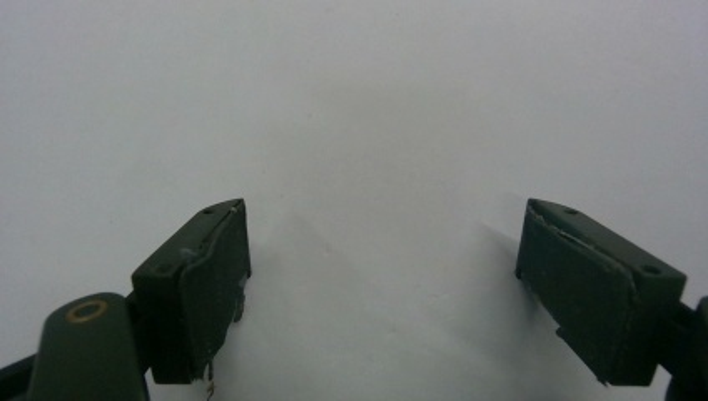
Prompt: how far away is the spot at pixel <293, 64> from the camera in this shot
[cm] Return JSON.
Response: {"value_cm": 15.2}

Prompt: how far away is the spot at pixel <331, 296> from the camera in this shot
[cm] Return JSON.
Response: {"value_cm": 10.7}

Prompt: how far away is the spot at pixel <62, 19> from the camera in this shot
[cm] Return JSON.
Response: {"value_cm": 16.1}

